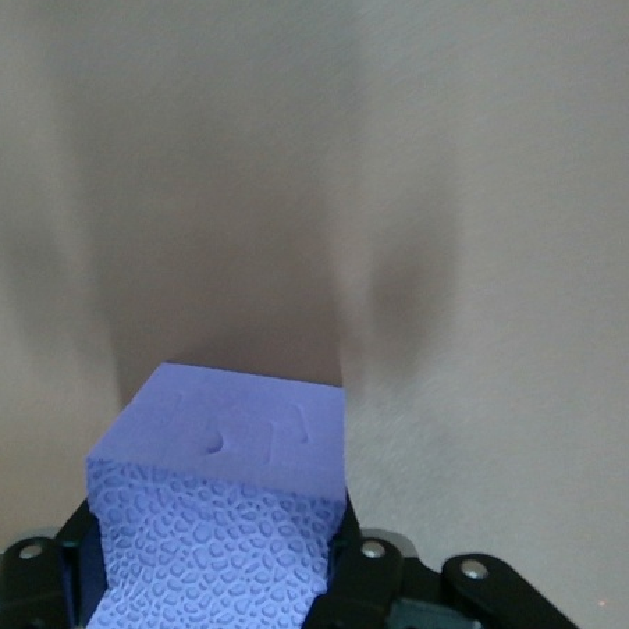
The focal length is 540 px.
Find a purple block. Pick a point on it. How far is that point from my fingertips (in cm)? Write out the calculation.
Where the fingertips would meet: pixel (221, 520), depth ~ 16.4 cm
Purple block: pixel (215, 478), depth ~ 12.2 cm
Forward = object depth - fingertip depth = 12.2 - 16.4 = -4.2 cm
Right of the fingertips ~ 0.1 cm
Down from the fingertips ~ -2.5 cm
Distance = sqrt(forward**2 + right**2 + down**2) = sqrt((-4.2)**2 + 0.1**2 + (-2.5)**2) = 4.9 cm
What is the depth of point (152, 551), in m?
0.131
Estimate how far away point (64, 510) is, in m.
0.200
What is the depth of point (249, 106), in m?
0.154
